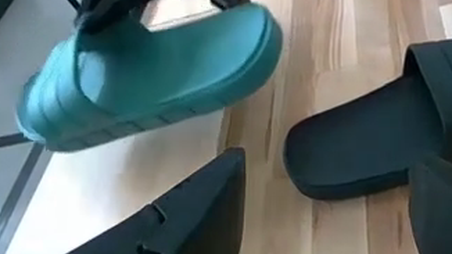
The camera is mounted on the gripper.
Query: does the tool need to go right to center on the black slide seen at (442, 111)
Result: Yes.
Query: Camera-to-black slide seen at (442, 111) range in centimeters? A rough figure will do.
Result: 31 centimeters.
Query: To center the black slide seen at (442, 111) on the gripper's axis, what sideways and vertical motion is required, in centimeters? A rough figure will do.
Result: 9 centimeters right; 6 centimeters down.
